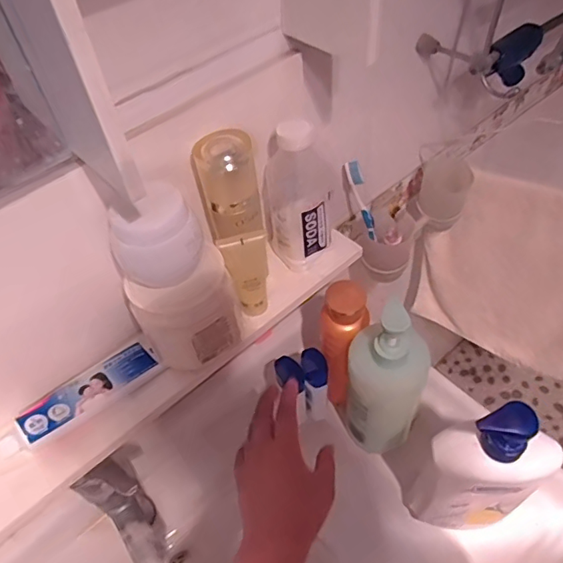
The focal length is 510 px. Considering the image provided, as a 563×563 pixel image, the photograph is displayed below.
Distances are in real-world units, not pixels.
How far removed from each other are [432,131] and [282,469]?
1.727ft

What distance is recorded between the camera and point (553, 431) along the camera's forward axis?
4.576 feet

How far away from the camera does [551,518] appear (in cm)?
58.5

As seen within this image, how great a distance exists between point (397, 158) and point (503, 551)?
1.714 feet

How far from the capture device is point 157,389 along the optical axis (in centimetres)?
49.7

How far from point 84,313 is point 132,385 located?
8.6 cm

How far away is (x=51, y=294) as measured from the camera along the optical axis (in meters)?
0.486

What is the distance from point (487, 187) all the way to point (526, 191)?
0.181ft

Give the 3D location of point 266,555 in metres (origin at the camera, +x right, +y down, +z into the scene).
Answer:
(-0.012, 0.213, 0.394)

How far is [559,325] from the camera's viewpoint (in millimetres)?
780

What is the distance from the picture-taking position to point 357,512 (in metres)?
0.693

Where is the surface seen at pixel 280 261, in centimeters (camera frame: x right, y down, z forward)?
(-0.1, -2.3, 56.2)

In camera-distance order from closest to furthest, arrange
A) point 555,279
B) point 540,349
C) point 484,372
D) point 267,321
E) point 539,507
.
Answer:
point 267,321, point 539,507, point 555,279, point 540,349, point 484,372

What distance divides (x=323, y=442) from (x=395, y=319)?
0.899 feet

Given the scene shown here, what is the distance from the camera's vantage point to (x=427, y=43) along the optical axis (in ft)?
1.929

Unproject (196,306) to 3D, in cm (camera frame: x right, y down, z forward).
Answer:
(-7.1, 2.1, 42.6)

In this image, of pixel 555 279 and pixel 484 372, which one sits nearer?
pixel 555 279

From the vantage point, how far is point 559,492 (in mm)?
583

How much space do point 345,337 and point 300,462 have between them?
16.1cm

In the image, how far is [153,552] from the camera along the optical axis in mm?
509

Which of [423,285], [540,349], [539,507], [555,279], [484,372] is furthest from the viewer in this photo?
[484,372]

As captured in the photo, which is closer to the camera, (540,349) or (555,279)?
(555,279)

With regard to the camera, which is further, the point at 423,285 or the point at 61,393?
the point at 423,285
